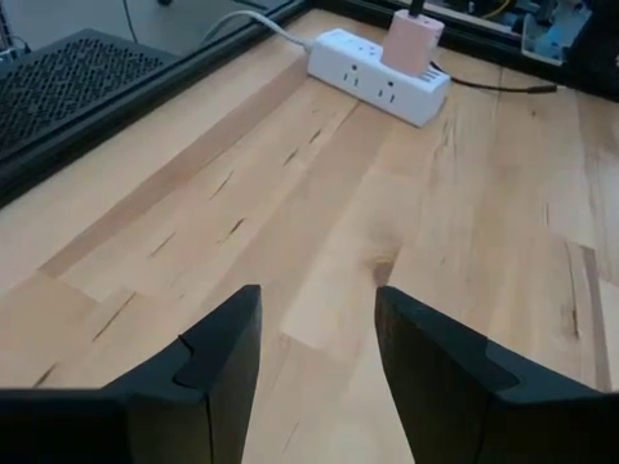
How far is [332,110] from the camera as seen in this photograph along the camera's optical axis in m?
0.40

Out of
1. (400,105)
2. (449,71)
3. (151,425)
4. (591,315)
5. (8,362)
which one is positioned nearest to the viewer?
(151,425)

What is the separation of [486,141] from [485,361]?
38.6 centimetres

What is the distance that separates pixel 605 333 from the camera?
0.27 meters

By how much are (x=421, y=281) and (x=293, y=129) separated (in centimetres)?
17.7

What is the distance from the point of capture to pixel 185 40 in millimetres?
2076

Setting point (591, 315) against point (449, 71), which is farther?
point (449, 71)

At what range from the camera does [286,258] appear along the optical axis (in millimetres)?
260

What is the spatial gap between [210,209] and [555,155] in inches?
13.21

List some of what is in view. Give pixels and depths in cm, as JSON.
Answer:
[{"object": "pink adapter", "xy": [415, 45], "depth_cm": 36.8}, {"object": "white power strip", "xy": [377, 70], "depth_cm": 39.3}]

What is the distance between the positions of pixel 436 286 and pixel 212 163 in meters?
0.18

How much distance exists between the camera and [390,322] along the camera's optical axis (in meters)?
0.10

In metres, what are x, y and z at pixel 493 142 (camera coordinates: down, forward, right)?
(-0.086, 0.411, 0.175)

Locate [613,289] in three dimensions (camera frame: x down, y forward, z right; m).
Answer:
(0.039, 0.296, 0.207)

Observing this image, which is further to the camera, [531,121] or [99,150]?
[531,121]

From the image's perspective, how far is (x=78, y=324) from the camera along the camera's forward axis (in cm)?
20.2

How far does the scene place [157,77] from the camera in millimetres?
354

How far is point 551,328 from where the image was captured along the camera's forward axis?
0.26m
